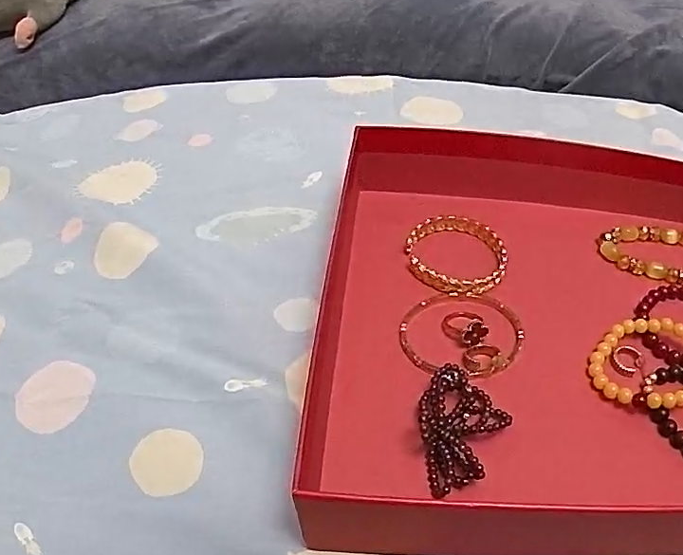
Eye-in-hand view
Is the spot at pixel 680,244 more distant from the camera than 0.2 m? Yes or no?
Yes
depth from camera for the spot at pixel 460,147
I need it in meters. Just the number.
0.355
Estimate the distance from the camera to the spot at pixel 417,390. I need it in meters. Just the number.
0.262
